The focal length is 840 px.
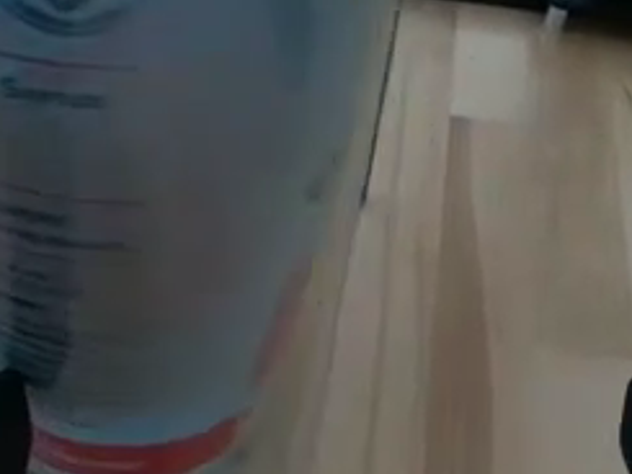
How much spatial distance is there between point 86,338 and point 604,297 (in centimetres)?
34.9

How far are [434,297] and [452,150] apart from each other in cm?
10.5

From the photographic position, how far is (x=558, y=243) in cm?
42.5

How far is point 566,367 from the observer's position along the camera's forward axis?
374 mm

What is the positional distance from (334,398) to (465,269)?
3.91 inches

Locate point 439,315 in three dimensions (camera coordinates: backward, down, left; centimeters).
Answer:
(-38.9, 3.7, -5.7)

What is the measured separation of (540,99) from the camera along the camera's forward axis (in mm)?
500

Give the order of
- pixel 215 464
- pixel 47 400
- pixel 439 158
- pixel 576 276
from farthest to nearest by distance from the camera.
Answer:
1. pixel 439 158
2. pixel 576 276
3. pixel 215 464
4. pixel 47 400

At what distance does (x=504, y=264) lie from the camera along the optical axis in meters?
0.413

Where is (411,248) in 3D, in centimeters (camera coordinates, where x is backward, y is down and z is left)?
(-41.5, 0.6, -4.7)

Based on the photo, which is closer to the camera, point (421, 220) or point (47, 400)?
point (47, 400)

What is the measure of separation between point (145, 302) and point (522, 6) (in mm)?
519

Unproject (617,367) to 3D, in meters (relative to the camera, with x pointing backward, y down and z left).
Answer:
(-0.376, 0.059, -0.134)

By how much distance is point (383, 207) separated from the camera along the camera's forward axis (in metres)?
0.433

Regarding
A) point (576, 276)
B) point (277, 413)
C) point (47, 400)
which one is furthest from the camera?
point (576, 276)

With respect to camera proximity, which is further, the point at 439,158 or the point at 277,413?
the point at 439,158

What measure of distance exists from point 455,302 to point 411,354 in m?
0.038

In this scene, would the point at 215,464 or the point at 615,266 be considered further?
the point at 615,266

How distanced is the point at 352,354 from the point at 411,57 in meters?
0.223

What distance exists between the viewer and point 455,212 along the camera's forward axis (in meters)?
0.434

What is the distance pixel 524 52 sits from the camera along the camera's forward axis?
52.9cm

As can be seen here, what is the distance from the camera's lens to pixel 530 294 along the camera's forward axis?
0.400m

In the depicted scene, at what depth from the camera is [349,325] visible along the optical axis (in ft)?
1.252
